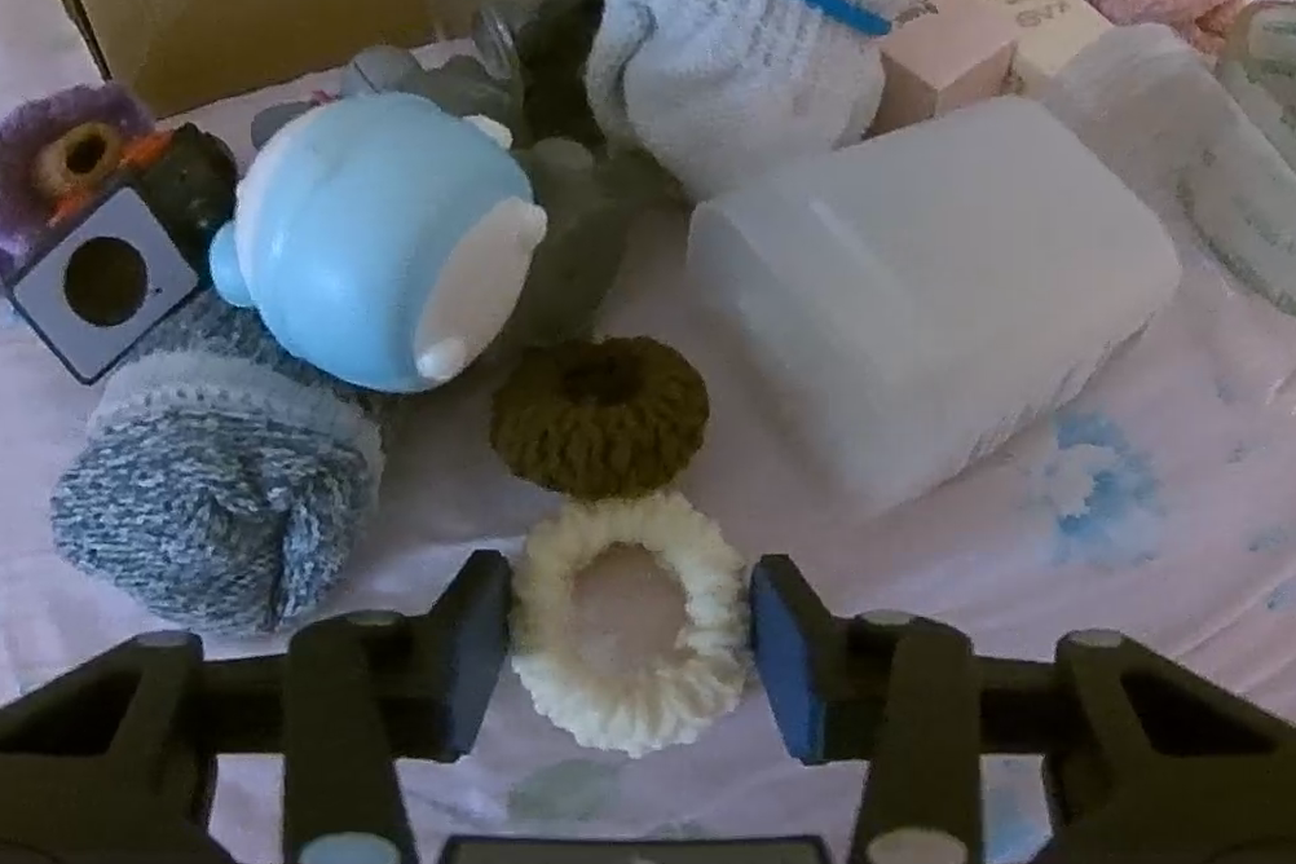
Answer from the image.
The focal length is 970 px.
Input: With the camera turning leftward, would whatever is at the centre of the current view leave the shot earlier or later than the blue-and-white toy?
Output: earlier
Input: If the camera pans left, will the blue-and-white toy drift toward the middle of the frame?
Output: yes
